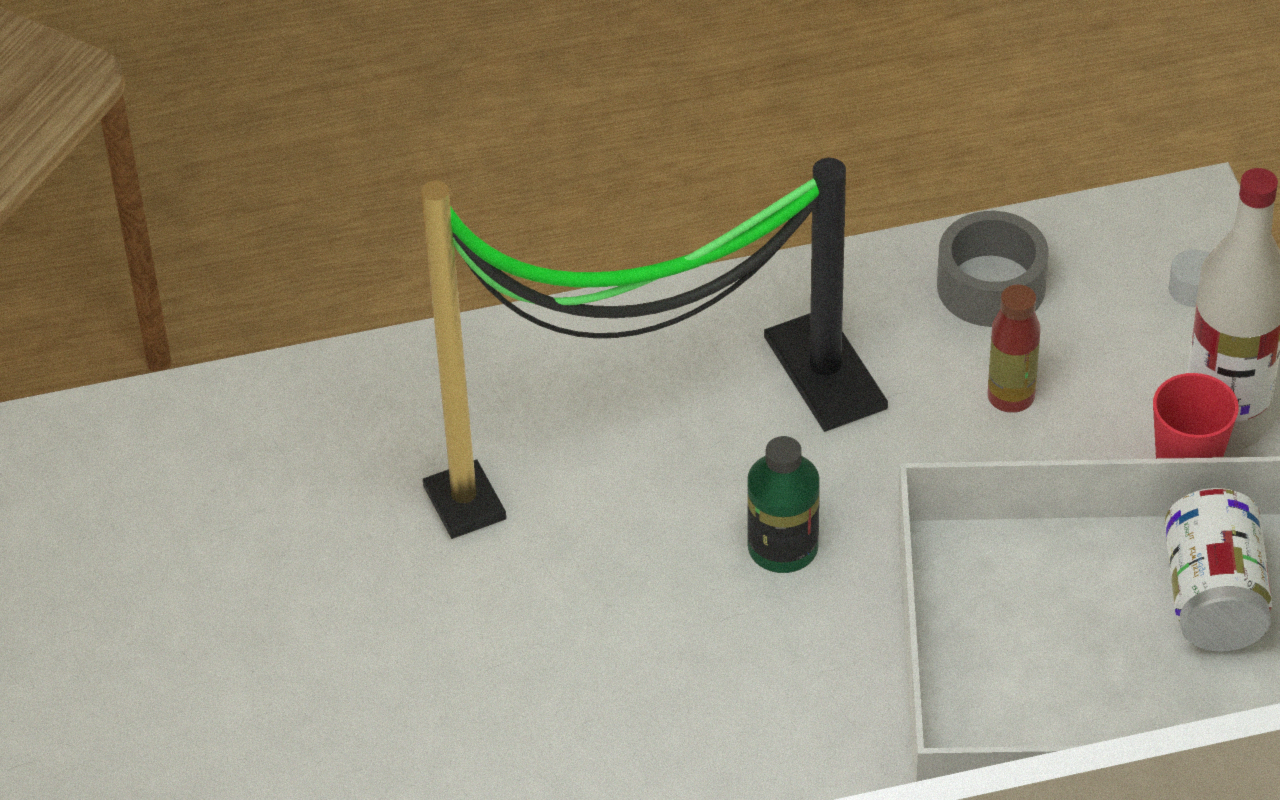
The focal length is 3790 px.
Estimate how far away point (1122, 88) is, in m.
4.522
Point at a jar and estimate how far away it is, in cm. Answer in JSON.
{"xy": [1218, 569], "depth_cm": 312.5}
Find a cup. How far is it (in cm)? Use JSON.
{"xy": [1193, 417], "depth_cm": 327.8}
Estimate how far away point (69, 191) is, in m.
4.455
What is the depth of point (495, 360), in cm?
340.3
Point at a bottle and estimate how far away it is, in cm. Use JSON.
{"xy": [783, 508], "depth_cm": 317.1}
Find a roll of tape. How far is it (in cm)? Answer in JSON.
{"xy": [989, 241], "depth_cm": 345.6}
